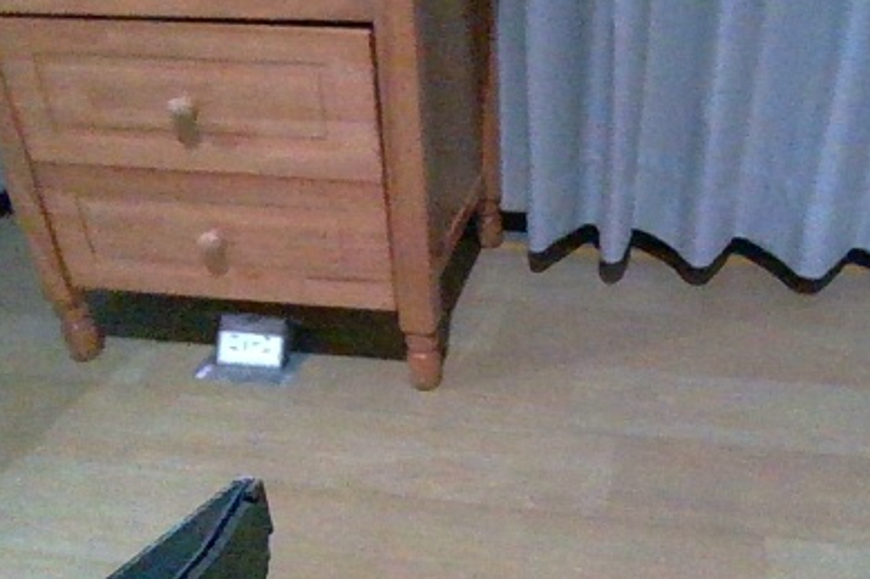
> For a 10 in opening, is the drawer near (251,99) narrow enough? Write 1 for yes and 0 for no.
1
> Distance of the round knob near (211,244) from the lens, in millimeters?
870 mm.
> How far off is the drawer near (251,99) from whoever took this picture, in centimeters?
79.9 cm.
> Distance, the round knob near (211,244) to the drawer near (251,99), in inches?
6.2 in.
